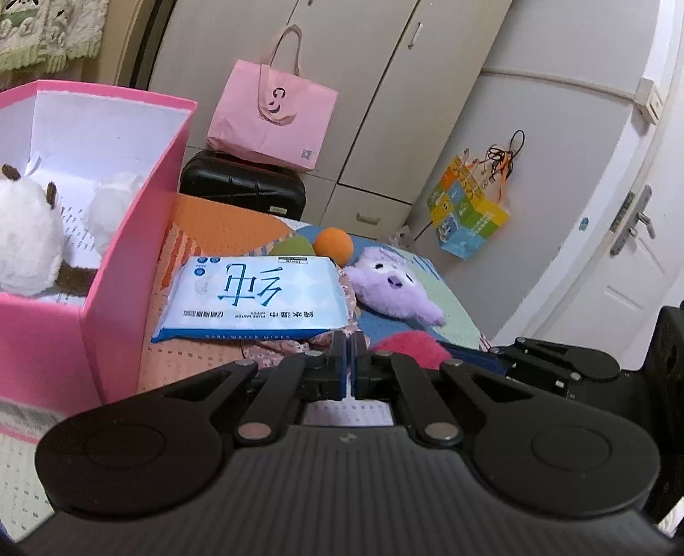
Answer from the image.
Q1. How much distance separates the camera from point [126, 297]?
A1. around 10.3 centimetres

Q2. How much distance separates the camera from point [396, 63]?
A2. around 88.3 centimetres

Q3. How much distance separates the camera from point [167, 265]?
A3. around 22.9 centimetres

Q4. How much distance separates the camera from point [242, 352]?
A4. around 19.4 centimetres

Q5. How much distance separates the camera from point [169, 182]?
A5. around 19.6 centimetres

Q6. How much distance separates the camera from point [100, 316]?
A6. around 6.7 centimetres

